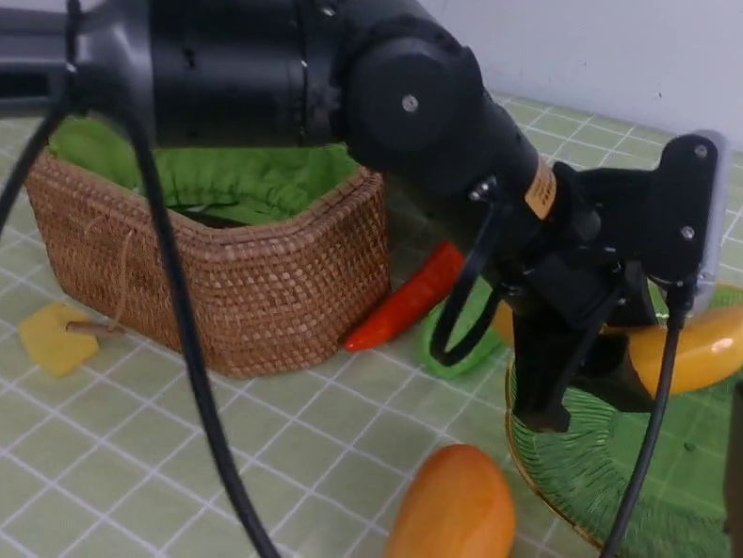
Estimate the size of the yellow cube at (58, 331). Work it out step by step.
True span: about 5.2 cm
Edges: (42, 309), (82, 363)
Span in pixels = sqrt((82 - 42)^2 + (363 - 309)^2) = 67 px
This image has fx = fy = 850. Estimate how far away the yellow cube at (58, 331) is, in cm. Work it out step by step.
Depth = focal length * true span / span in pixels = 850 * 5.2 / 67 = 66.0 cm
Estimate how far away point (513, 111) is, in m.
0.925
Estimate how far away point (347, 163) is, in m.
0.645
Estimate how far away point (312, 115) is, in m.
0.324
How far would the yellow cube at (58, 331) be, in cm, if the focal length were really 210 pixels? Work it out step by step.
Depth = focal length * true span / span in pixels = 210 * 5.2 / 67 = 16.3 cm
